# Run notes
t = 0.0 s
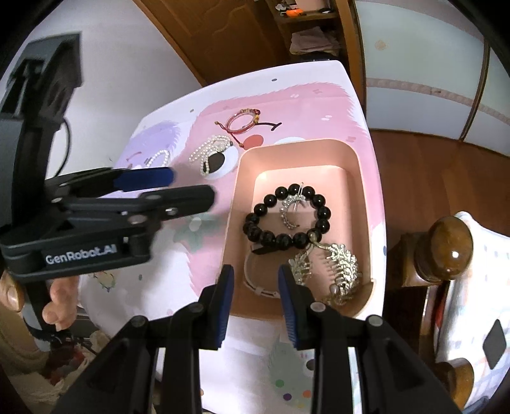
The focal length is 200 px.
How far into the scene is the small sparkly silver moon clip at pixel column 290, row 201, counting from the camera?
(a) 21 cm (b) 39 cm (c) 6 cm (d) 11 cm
(a) 21 cm
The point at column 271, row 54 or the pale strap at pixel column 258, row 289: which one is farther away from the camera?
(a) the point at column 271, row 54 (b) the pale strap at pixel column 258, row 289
(a) the point at column 271, row 54
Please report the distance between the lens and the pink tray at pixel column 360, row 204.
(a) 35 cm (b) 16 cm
(b) 16 cm
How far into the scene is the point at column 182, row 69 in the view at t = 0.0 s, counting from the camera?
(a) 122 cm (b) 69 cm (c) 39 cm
(a) 122 cm
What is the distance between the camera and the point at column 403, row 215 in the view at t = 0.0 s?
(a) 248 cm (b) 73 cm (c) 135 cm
(b) 73 cm
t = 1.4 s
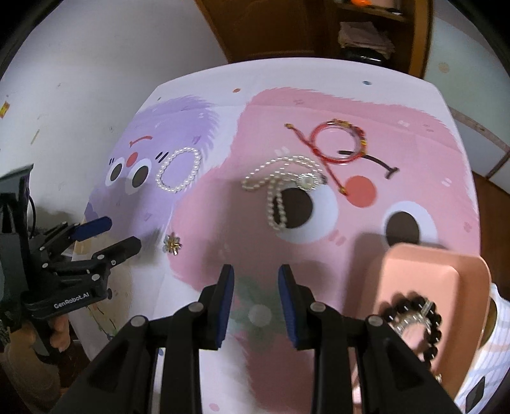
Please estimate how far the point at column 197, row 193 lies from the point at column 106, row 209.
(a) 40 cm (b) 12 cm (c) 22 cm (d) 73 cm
(c) 22 cm
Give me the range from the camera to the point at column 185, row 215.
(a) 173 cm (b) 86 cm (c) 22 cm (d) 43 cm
(c) 22 cm
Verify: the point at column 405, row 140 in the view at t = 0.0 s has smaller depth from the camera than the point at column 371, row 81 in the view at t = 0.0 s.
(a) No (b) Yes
(a) No
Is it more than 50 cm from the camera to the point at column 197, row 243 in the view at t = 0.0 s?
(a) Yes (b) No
(b) No
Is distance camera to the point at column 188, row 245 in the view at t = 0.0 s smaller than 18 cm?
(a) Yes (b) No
(b) No
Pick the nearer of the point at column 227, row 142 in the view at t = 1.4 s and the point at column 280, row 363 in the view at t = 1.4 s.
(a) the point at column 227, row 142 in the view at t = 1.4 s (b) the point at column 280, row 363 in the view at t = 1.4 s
(b) the point at column 280, row 363 in the view at t = 1.4 s
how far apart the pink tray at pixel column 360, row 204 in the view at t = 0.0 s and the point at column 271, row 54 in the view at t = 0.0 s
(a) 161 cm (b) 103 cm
(a) 161 cm
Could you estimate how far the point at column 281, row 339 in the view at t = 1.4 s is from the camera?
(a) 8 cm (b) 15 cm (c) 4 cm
(b) 15 cm
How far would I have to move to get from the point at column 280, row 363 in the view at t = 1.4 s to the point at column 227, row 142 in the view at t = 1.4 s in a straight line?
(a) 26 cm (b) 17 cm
(a) 26 cm
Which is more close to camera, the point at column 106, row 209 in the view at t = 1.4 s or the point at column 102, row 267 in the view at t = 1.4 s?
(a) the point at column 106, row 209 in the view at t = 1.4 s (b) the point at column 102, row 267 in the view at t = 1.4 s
(b) the point at column 102, row 267 in the view at t = 1.4 s
